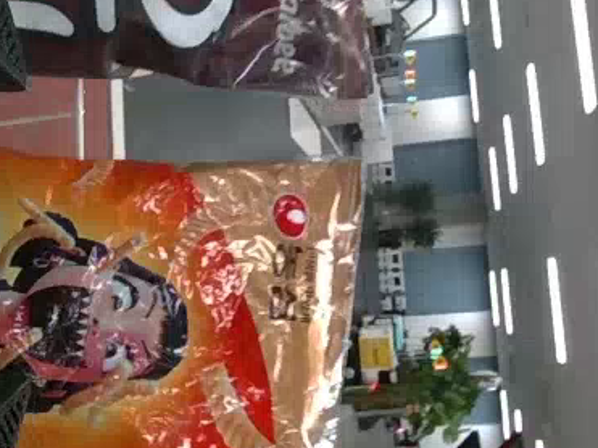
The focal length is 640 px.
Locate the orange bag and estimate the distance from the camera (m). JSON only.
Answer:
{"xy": [215, 397], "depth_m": 0.195}

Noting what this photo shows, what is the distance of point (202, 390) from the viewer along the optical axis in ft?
0.638

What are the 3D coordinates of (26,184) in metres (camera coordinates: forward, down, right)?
(0.194, -0.012, -0.085)

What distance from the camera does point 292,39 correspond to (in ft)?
0.749

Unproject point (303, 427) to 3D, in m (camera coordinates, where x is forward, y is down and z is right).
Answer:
(0.205, 0.066, 0.001)

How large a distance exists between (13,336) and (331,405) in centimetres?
10.3

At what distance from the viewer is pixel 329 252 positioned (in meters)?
0.219

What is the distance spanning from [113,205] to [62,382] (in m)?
0.056

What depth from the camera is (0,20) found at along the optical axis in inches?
5.59

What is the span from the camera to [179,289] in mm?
196

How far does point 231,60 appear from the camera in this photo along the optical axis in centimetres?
21.9

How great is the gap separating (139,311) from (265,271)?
0.042m

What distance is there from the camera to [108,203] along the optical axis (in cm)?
19.7

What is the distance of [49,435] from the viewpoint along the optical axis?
0.608 feet

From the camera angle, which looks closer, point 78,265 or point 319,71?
point 78,265

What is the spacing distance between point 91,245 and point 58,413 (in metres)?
0.051
